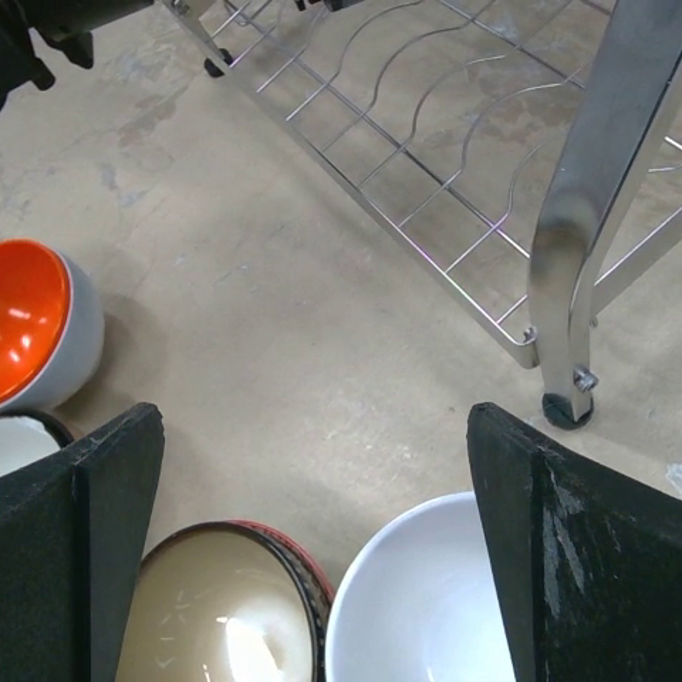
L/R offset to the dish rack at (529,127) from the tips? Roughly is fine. 12 cm to the right
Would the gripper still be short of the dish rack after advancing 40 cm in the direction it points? no
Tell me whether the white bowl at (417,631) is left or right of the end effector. right
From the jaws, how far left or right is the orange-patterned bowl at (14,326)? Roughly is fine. 21 cm to the left
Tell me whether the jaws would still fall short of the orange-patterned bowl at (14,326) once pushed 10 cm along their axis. yes
